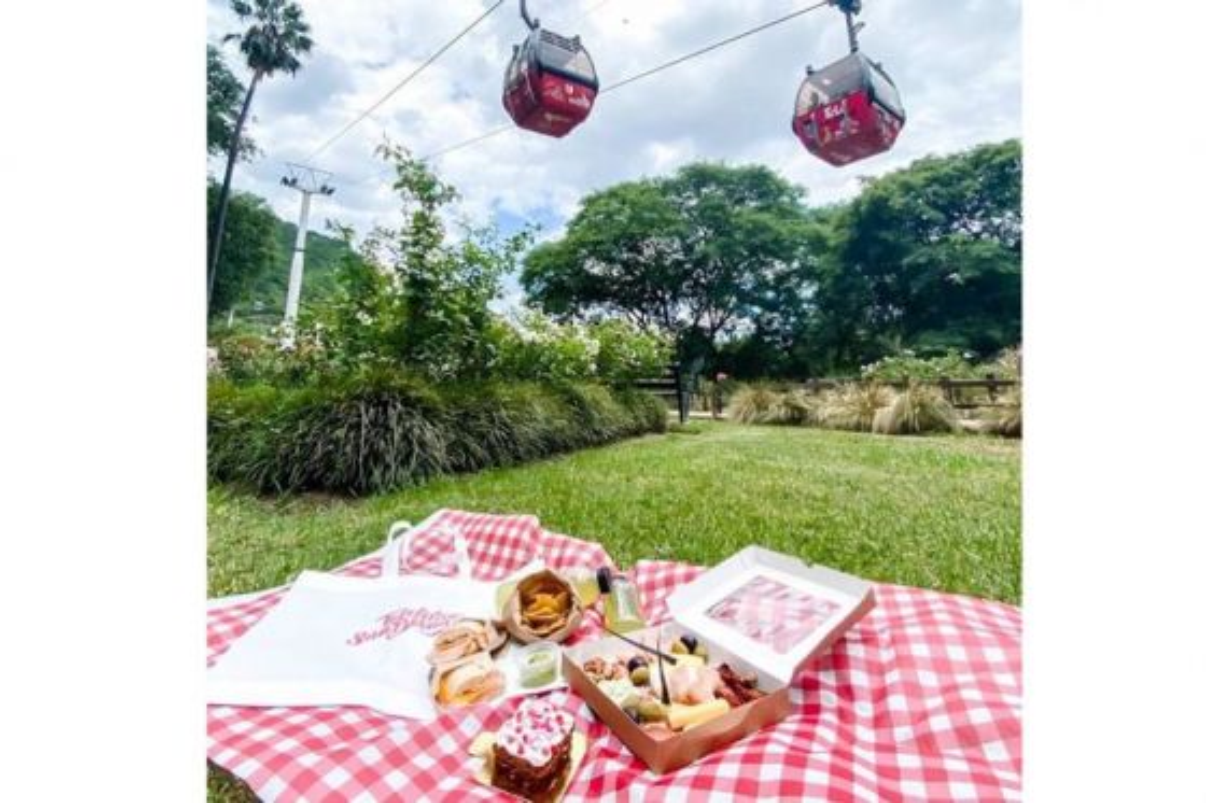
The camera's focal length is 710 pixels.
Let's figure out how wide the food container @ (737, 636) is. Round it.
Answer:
The food container @ (737, 636) measures 21 cm across.
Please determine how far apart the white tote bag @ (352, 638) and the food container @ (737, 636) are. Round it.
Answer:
Between the white tote bag @ (352, 638) and the food container @ (737, 636), the distance is 53 cm.
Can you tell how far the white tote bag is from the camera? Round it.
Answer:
From the viewpoint of this photo, the white tote bag is 99 cm away.
